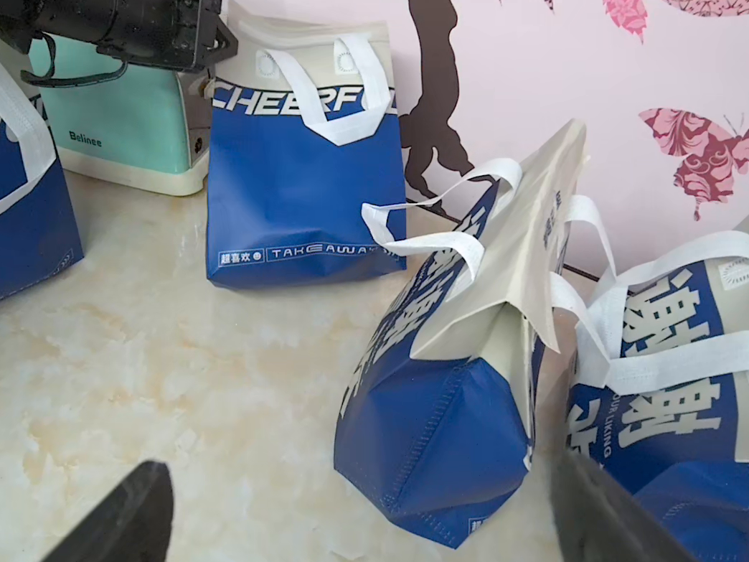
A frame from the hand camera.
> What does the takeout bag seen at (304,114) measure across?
roughly 19.5 cm
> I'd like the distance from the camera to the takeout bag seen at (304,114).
Close to 49.2 cm.
